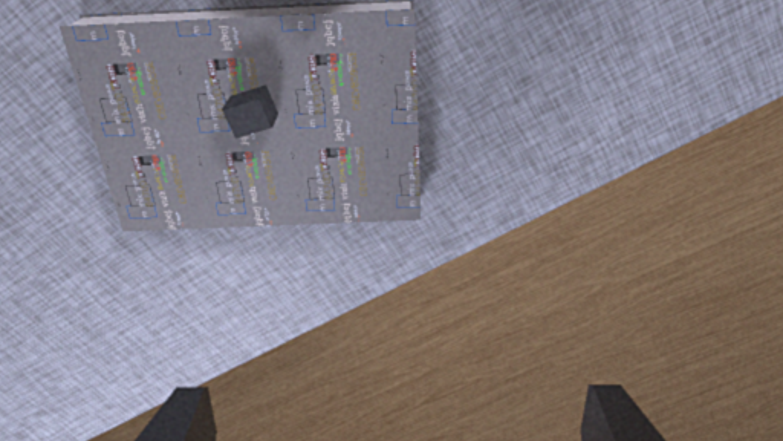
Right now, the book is 309mm from the gripper tips.
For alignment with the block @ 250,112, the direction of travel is left.
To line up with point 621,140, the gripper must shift right.
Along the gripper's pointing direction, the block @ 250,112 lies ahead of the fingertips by 262mm.
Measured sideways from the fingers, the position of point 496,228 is 74mm to the right.
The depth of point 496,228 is 470mm.
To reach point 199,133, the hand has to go left.
